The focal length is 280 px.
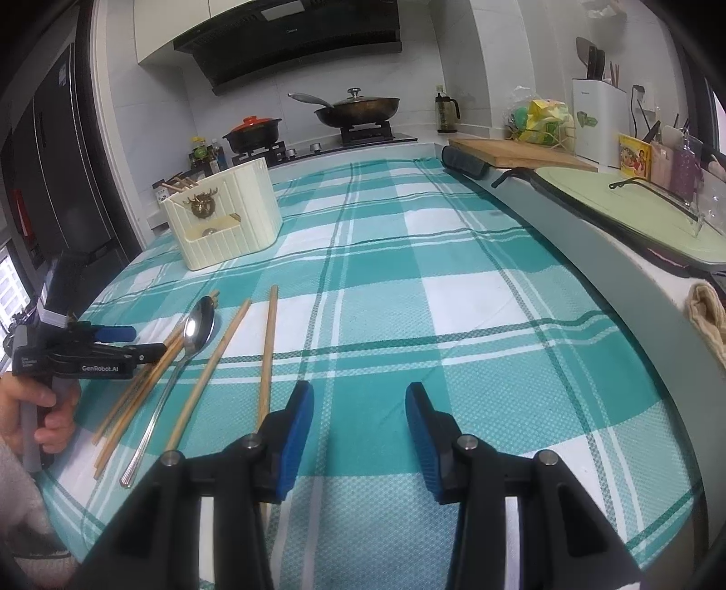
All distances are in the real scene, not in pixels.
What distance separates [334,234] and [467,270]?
0.630 ft

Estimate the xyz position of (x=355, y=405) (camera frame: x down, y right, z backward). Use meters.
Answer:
(0.056, -0.001, -0.164)

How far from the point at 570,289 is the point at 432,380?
0.534ft

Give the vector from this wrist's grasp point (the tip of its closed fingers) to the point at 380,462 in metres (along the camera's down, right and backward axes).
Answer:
(0.042, 0.011, -0.003)

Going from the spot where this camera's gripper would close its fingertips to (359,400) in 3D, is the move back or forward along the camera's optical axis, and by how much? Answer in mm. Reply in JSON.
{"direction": "forward", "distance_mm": 38}

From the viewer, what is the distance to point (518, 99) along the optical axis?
1.800 feet

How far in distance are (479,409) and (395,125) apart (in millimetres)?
1336

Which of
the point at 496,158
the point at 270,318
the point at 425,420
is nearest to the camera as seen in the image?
the point at 425,420

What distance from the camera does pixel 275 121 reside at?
0.859m

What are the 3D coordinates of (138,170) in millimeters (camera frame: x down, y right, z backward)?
(-534, -820, -693)

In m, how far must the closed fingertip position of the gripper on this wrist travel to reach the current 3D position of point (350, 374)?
0.055

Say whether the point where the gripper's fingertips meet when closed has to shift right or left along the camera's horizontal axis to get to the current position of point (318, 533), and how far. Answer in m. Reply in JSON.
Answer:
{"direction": "left", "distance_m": 0.020}

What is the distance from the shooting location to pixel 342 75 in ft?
3.021

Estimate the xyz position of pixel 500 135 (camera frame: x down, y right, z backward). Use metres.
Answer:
(-0.577, 0.461, -0.678)

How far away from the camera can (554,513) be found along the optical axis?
0.041m

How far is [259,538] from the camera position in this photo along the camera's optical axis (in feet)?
0.139

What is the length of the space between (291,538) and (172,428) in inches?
4.98

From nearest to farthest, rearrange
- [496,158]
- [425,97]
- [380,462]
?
[380,462]
[496,158]
[425,97]

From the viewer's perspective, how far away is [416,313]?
0.217 meters

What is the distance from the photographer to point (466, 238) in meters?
0.300

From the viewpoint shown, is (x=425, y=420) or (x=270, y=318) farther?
(x=270, y=318)

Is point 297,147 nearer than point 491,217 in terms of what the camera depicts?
No

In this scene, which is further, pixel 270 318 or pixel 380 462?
pixel 270 318

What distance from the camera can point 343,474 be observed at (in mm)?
129

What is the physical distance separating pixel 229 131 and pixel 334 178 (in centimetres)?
90.8

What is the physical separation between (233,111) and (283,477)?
59.75 inches

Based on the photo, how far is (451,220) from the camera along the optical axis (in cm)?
34.3
